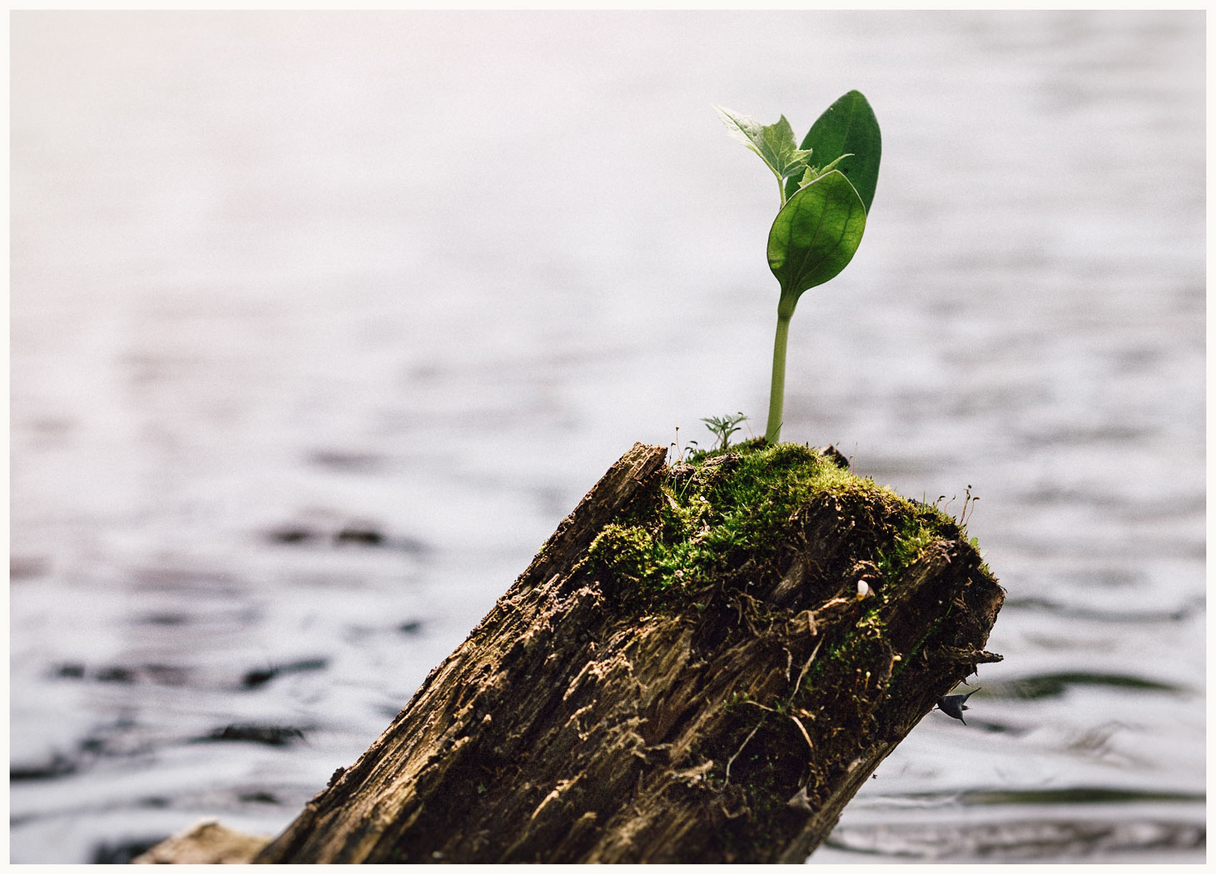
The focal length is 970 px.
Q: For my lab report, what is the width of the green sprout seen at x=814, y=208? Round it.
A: about 4 centimetres
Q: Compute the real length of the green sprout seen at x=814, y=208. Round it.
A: about 8 centimetres
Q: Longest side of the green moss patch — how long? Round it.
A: about 7 centimetres
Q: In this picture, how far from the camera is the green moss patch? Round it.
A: about 20 centimetres
